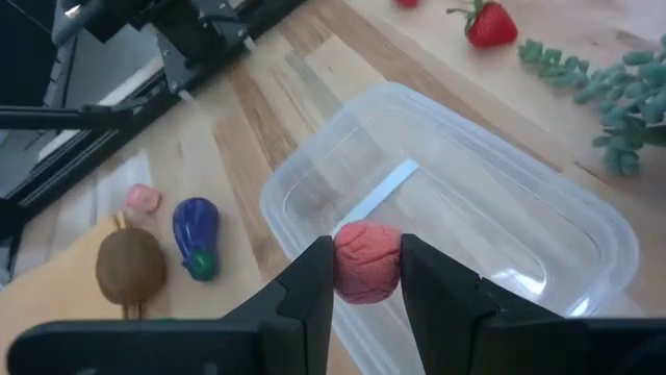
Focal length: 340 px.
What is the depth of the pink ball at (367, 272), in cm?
10.4
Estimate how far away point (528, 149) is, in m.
0.216
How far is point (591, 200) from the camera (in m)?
0.139
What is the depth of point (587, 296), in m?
0.125
